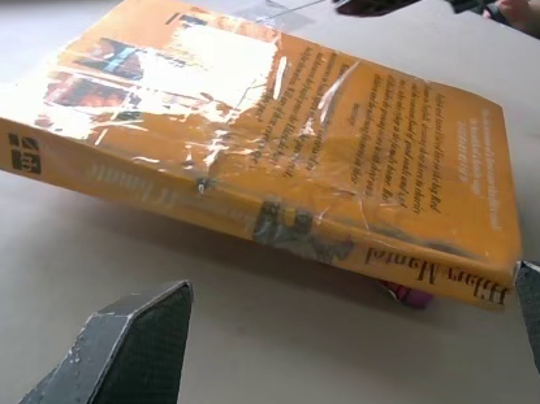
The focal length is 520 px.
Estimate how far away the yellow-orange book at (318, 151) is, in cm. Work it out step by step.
True size ≈ 21.1 cm
Edge pixels: (43, 72), (516, 208)
Size in pixels = √((516 − 43)² + (208 − 72)²) = 492 px
Distance = focal length × true size ÷ size in pixels = 520 × 21.1 ÷ 492 = 22.3 cm
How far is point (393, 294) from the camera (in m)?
0.228
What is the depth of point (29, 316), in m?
0.185
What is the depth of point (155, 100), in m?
0.217
